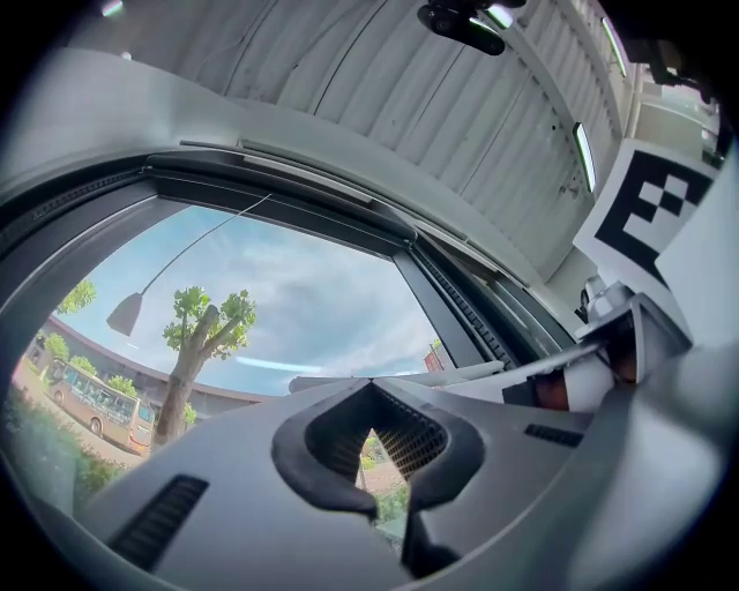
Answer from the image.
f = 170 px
Quick one: depth of the spot at 404,398, in cm? Tell me briefly. Answer: About 7.7 cm from the camera.
what is the distance from camera to the spot at 512,193 minus the distance to the spot at 434,156
In cm, please. Tell me briefly. Answer: Just about 25.8 cm.
How far back from the lens is the spot at 417,187, in cm? Tell me briefly. Answer: Close to 113.3 cm.
Could you estimate how far the spot at 464,404 is from the camera, in cm? Answer in a sentence. Answer: The depth is 6.5 cm.
I'd like the distance from the camera to the spot at 450,327. In cm, please. Tell me briefly. Answer: Depth: 31.1 cm.
Estimate the camera's range to the spot at 505,367. In cm, please. Answer in a sentence. Answer: It's roughly 20.8 cm from the lens.
